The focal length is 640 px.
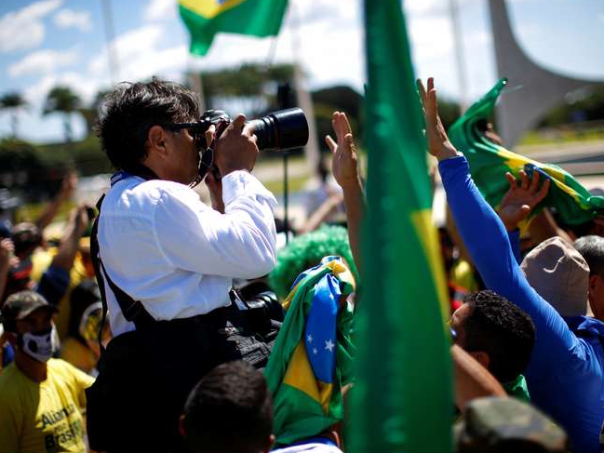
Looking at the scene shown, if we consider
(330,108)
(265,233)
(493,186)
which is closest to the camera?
(265,233)

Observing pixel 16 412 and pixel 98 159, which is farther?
pixel 98 159

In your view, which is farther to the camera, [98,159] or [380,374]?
[98,159]

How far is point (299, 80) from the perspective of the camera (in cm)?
2054

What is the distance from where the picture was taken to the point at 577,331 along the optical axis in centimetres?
220

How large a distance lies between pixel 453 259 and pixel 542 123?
4981cm

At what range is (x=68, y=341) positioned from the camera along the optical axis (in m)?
4.07

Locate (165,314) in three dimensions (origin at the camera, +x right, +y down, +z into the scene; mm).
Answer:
(-378, 245, 1789)

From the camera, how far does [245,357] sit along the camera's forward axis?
186 centimetres

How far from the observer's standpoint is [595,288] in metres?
2.59

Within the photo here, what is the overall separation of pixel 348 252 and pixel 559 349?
1047 mm

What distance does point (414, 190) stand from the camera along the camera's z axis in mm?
1103

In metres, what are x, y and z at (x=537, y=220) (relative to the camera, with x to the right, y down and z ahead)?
(1.16, -0.03, 3.13)

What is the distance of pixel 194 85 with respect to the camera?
16.6 metres

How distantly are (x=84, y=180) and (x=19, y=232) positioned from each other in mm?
28899

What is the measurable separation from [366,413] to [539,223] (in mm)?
2411

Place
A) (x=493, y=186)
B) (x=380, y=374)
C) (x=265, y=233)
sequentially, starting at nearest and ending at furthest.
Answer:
1. (x=380, y=374)
2. (x=265, y=233)
3. (x=493, y=186)

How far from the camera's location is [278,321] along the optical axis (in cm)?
214

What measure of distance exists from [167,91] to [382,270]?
125cm

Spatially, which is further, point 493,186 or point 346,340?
point 493,186

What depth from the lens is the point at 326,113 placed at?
5131cm

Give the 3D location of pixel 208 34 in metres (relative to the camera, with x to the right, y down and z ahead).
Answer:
(-0.75, -1.54, 5.19)

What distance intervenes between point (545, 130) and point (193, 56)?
41.8 metres
